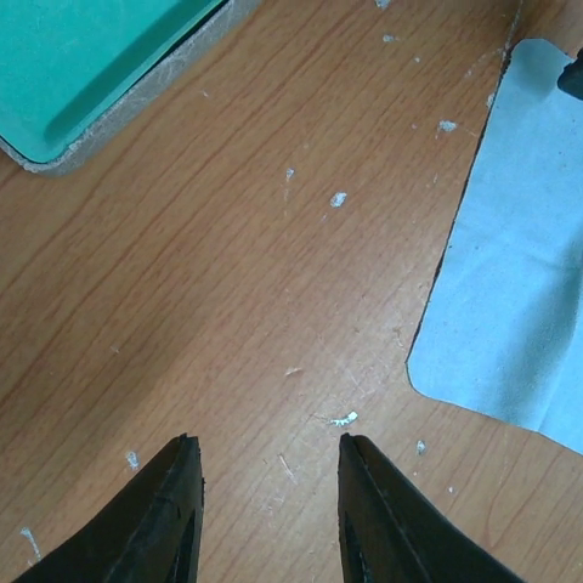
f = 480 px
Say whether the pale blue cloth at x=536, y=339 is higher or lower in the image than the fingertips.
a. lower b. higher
b. higher
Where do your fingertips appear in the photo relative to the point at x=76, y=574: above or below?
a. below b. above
b. above
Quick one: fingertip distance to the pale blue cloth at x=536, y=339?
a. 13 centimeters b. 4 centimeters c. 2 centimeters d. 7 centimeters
a. 13 centimeters
